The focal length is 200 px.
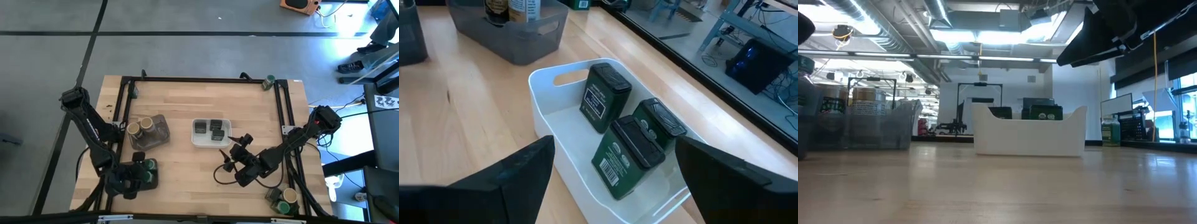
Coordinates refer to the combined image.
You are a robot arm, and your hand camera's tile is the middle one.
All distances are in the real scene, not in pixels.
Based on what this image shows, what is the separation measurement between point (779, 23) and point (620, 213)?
3502 millimetres

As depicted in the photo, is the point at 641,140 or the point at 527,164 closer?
the point at 527,164

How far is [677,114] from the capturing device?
376 millimetres

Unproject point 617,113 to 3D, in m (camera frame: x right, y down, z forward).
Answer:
(0.025, 0.001, 0.268)

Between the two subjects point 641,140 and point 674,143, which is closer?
point 641,140

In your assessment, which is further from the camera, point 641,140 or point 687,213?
point 687,213

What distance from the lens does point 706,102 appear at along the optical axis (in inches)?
16.84

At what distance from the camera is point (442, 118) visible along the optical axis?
0.831 feet

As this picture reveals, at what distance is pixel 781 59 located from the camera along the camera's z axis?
2100mm

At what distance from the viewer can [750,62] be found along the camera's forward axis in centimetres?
233.3

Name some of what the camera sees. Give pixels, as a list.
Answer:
- white tray [546, 115]

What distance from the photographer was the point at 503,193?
56mm

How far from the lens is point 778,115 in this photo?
7.132 ft

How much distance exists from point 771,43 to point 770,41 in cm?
4.2

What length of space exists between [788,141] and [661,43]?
0.34 metres

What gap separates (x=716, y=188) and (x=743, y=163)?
0.53 inches

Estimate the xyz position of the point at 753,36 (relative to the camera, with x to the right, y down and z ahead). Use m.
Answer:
(1.884, -0.916, 2.433)

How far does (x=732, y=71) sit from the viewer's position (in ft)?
8.27
